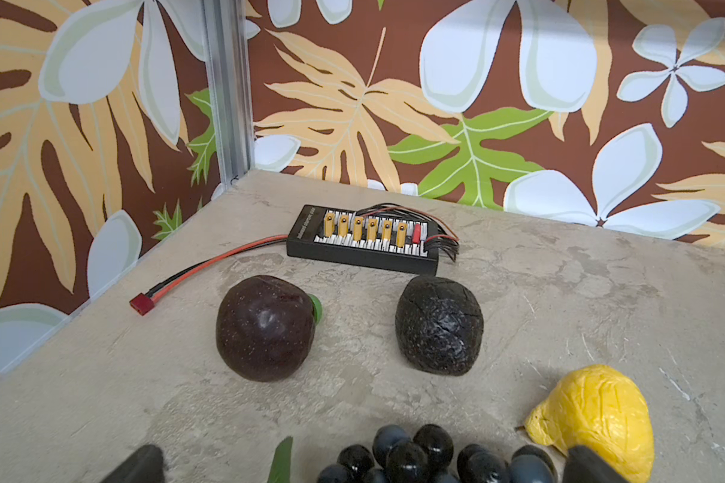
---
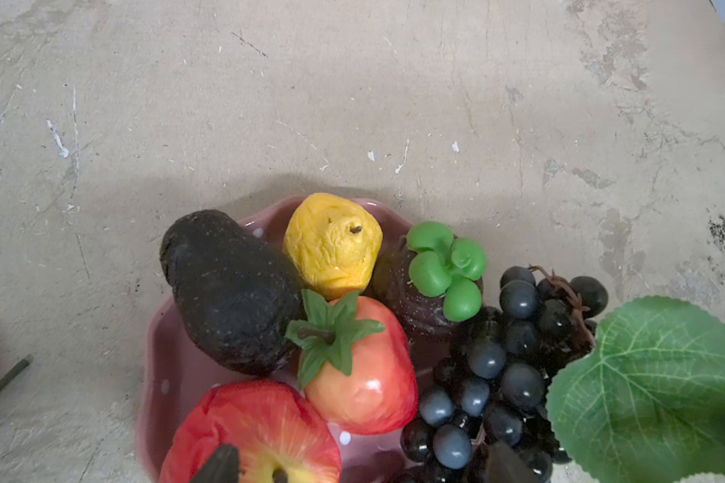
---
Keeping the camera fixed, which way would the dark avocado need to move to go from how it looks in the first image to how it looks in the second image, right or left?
Left.

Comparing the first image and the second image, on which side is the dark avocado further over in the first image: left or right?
Right.

